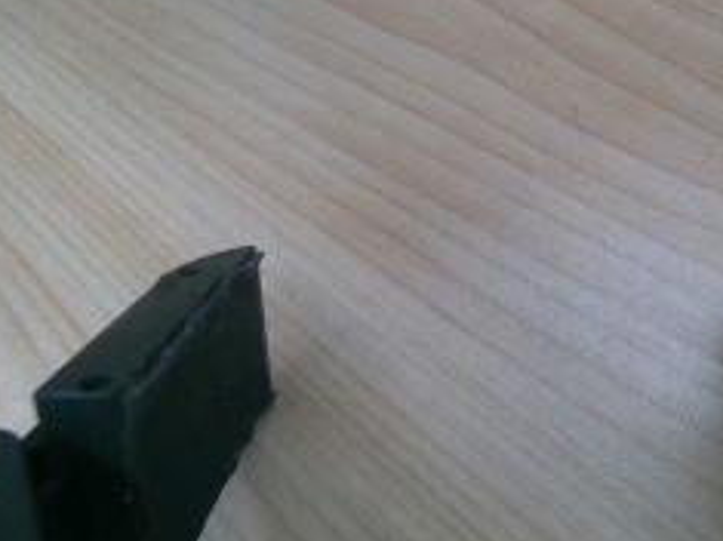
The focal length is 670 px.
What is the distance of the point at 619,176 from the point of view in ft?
0.37

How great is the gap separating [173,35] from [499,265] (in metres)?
0.08

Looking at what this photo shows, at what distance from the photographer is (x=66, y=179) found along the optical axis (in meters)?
0.13

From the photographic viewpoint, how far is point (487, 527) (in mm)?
92

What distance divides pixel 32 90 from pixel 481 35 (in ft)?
0.29

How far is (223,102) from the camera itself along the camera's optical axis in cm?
13.2

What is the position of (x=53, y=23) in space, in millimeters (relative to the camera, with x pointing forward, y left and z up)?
(147, 63, 52)

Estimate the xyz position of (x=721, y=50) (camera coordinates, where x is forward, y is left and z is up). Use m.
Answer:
(0.122, -0.072, 0.044)

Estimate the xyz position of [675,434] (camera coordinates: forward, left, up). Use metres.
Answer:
(0.093, -0.046, -0.024)

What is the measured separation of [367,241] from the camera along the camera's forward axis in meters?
0.11

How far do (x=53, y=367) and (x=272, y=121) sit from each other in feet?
0.18

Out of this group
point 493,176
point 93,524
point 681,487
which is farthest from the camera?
point 493,176

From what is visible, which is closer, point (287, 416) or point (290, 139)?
point (287, 416)

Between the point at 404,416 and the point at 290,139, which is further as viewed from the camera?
the point at 290,139

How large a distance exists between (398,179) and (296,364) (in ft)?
0.12

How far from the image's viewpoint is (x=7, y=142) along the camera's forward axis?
13.4cm

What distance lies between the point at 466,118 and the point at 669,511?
0.244 ft

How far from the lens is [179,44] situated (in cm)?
14.0

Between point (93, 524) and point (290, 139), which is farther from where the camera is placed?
point (290, 139)

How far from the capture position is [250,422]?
0.09 m

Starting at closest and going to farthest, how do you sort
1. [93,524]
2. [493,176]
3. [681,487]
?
[93,524], [681,487], [493,176]

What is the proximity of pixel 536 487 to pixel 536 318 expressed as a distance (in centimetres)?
2.6

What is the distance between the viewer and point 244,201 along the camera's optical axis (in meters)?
0.12
